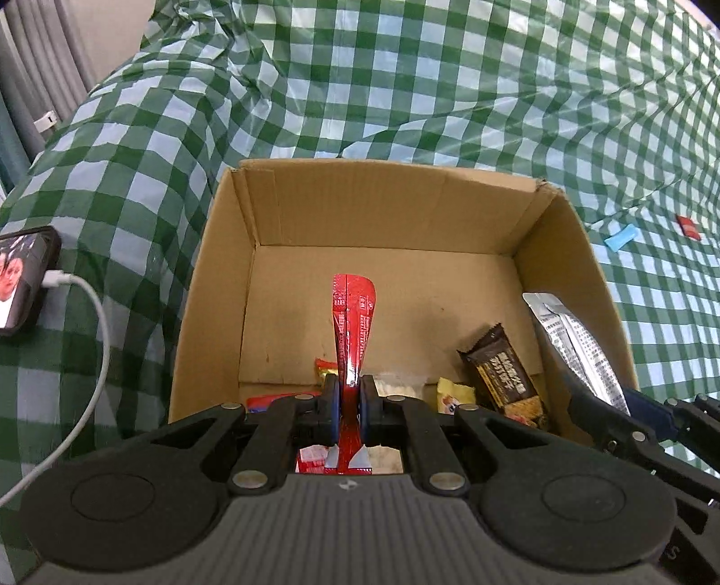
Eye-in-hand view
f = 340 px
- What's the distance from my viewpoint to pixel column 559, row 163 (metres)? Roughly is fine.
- 0.39 m
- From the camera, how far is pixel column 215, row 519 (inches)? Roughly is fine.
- 2 in
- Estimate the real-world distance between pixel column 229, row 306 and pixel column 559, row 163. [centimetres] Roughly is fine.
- 48 cm
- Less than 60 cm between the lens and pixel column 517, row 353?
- yes
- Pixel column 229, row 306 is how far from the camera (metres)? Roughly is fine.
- 0.22 m
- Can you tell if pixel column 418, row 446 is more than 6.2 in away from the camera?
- no
